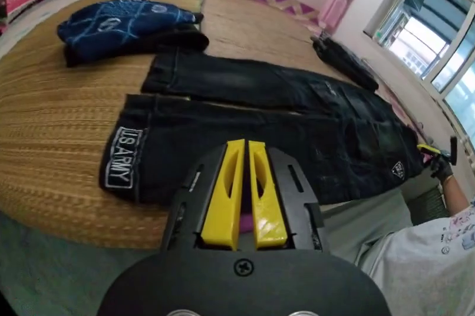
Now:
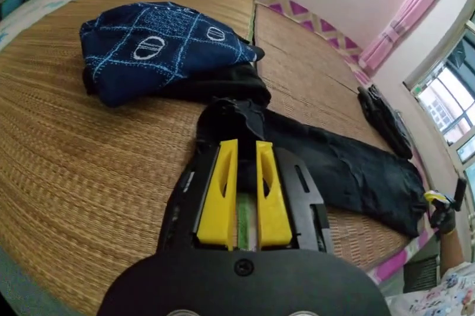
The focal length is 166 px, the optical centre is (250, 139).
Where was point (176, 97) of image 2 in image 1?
[132, 53]
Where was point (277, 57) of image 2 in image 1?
[223, 22]
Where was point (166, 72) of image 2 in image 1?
[122, 33]
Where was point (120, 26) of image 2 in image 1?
[86, 19]
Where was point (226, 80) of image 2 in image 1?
[168, 33]
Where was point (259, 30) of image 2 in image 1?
[206, 7]
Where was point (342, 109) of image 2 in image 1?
[291, 52]
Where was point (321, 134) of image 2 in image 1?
[264, 64]
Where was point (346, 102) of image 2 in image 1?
[297, 48]
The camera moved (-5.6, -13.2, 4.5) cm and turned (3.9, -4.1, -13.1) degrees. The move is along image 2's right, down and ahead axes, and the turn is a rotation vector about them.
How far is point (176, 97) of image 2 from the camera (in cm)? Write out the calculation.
In image 1: (132, 53)
Lens distortion: too large to triangulate
Depth by eye ≈ 23.2 cm
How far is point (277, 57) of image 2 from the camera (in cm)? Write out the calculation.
In image 1: (223, 22)
Lens distortion: too large to triangulate
Depth by eye ≈ 50.9 cm
